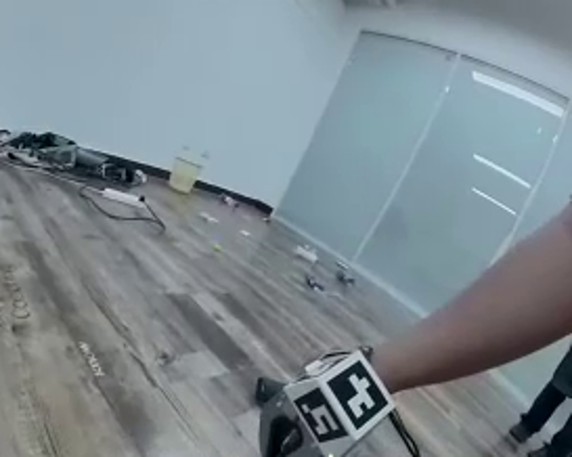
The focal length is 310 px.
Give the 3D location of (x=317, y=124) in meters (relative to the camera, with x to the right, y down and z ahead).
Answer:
(0.399, -1.226, 4.035)

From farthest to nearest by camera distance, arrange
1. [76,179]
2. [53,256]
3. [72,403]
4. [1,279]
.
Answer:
[76,179] > [53,256] > [1,279] > [72,403]

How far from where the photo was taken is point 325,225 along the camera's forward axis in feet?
12.202

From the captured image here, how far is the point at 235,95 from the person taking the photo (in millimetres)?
3067

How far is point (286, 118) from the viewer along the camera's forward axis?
145.98 inches

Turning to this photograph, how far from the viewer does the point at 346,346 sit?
1184 mm

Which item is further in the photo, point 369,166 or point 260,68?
point 369,166

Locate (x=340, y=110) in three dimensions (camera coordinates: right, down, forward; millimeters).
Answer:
(657, -1353, 3905)

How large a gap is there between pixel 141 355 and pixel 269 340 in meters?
0.432

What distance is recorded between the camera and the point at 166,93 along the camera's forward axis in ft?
8.242

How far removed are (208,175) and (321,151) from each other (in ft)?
4.612

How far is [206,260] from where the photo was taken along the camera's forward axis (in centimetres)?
123.7

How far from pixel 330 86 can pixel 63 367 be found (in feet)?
13.835

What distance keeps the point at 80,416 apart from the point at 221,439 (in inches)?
9.41

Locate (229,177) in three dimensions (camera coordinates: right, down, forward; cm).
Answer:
(-56.7, -54.6, 340.3)

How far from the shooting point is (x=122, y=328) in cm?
56.9

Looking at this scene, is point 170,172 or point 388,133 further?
point 388,133

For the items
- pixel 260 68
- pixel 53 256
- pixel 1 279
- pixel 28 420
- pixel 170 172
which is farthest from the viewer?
pixel 260 68

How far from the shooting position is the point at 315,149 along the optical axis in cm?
396.3

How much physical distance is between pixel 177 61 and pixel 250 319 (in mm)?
2359

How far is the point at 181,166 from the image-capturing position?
100.63 inches

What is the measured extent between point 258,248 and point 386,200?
1932 mm

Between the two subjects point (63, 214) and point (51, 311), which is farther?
point (63, 214)
